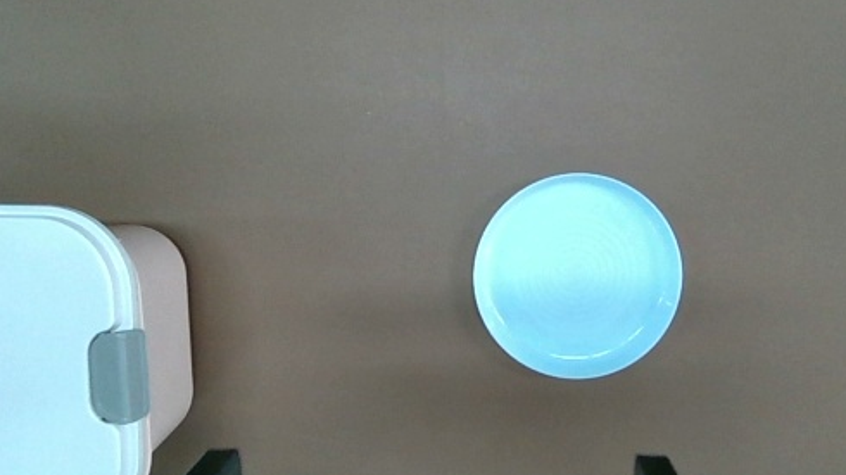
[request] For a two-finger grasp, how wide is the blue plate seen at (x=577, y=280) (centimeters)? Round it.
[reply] around 18 centimeters
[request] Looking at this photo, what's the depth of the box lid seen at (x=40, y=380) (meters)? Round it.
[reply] around 0.47 meters
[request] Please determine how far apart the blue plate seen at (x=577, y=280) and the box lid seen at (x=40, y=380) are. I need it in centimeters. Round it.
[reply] around 43 centimeters
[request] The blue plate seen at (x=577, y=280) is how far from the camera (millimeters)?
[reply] around 605 millimeters
